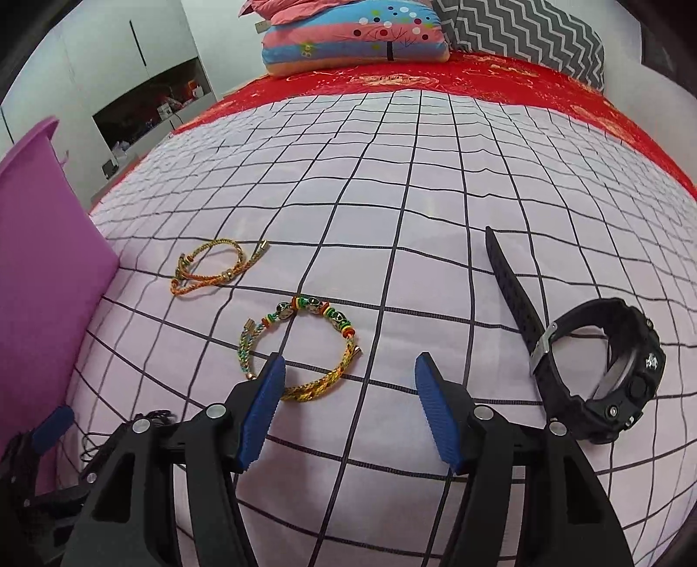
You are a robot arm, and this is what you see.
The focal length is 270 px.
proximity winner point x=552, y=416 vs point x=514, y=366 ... Point x=552, y=416.
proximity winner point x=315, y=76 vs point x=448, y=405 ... Point x=448, y=405.
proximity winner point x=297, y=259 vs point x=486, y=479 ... Point x=486, y=479.
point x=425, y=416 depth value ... 10cm.
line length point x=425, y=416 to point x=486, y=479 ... 6cm.
